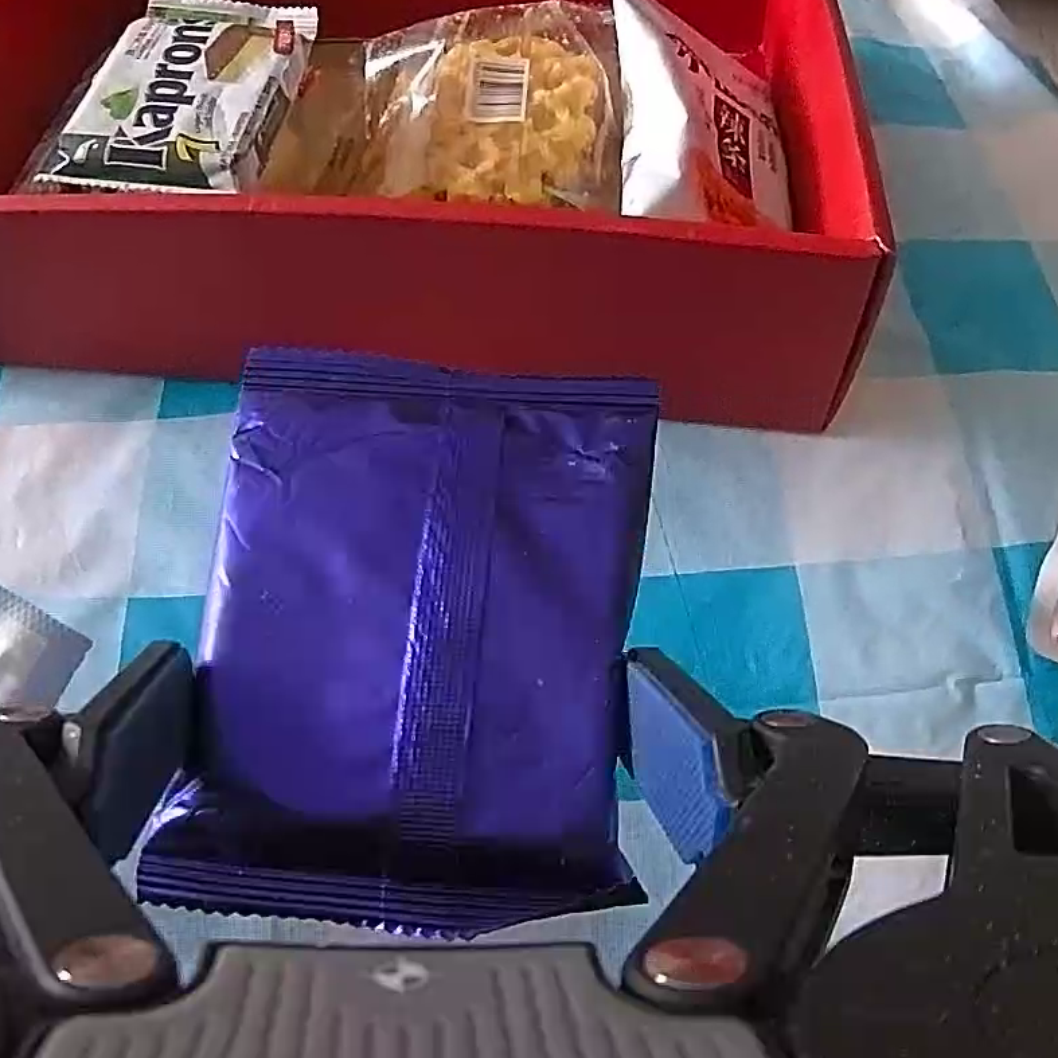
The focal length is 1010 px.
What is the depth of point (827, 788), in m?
0.078
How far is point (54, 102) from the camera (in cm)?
34.5
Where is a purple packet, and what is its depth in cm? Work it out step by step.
Position in the image: (430, 545)
Edge pixels: (203, 627), (618, 664)
Apparent size = sqrt((618 - 203)^2 + (664 - 627)^2) = 417 px
Real size ≈ 5.9 cm
Distance = focal length * real size / apparent size = 1010 * 5.9 / 417 = 14.3 cm
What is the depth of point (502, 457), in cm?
15.1
